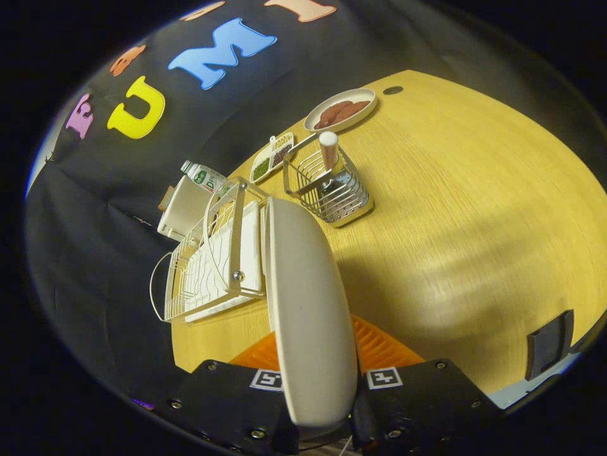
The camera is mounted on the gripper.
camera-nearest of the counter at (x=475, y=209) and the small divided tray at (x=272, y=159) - the counter
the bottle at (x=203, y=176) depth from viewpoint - 50.1 centimeters
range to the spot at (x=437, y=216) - 20.3 centimeters
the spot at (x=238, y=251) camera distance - 27.7 centimeters
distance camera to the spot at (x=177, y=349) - 56.1 centimeters
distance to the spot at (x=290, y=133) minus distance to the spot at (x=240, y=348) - 20.6 centimeters
